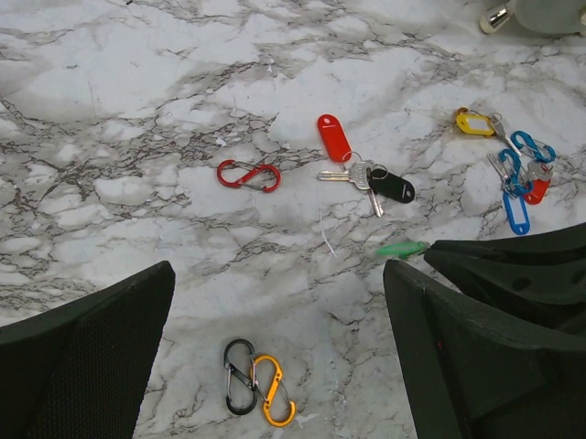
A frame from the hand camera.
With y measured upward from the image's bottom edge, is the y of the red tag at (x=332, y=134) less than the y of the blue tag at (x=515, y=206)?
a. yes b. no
b
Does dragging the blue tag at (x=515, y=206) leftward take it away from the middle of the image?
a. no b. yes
a
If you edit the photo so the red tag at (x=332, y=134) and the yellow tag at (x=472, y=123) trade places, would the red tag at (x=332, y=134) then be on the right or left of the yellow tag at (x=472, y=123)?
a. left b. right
b
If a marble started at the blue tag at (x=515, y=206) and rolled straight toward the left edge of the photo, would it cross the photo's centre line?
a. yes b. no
a
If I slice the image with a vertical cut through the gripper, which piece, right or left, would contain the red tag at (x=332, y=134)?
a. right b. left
a
